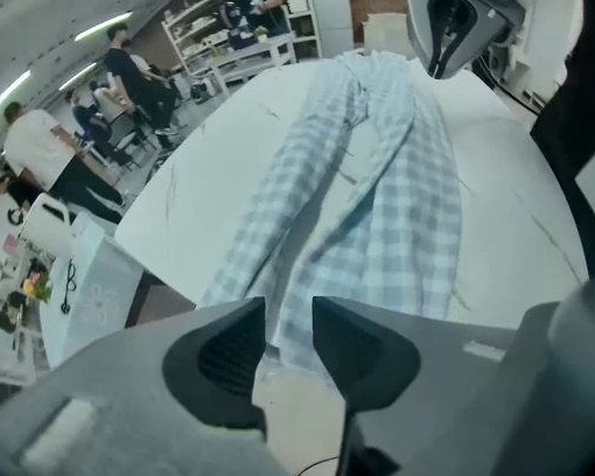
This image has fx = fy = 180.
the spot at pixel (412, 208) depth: 14 centimetres
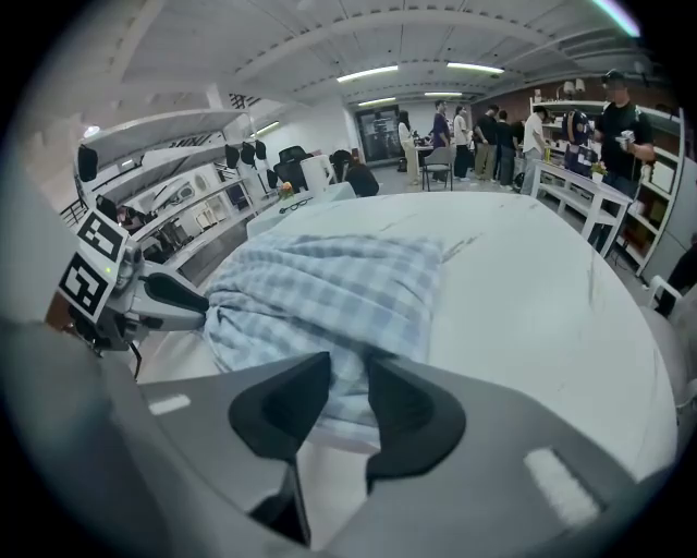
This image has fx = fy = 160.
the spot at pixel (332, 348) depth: 11 centimetres
